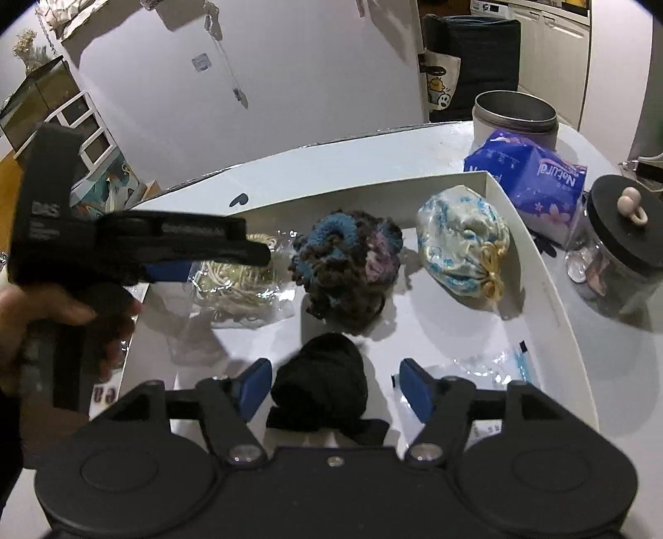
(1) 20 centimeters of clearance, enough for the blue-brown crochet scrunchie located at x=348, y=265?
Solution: yes
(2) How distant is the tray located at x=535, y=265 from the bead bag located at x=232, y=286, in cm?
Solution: 23.5 centimeters
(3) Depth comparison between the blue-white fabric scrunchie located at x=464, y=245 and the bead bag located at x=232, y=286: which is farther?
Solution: the bead bag
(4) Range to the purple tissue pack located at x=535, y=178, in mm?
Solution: 221 millimeters
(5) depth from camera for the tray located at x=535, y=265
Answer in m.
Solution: 0.185 meters
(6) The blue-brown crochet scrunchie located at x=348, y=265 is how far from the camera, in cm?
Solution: 20.9 centimeters
